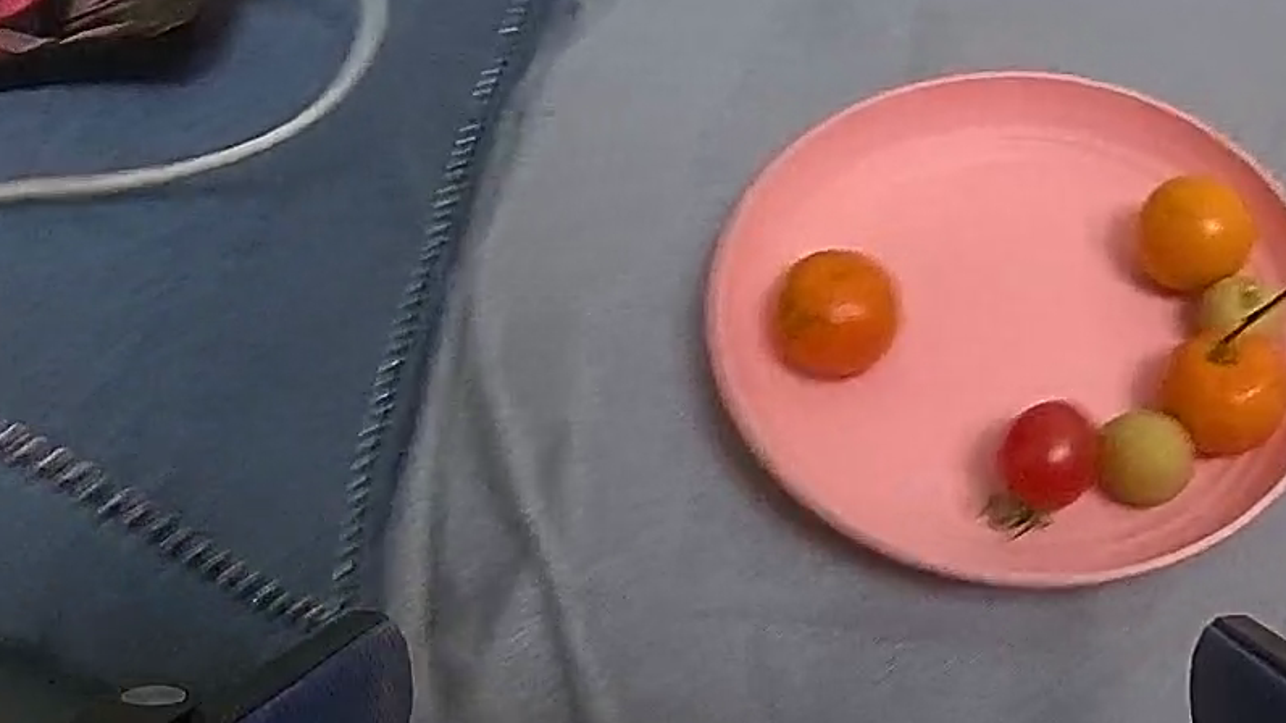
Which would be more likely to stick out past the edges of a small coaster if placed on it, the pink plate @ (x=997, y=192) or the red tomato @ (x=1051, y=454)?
The pink plate
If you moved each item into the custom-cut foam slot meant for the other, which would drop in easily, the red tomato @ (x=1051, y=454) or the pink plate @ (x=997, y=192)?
The red tomato
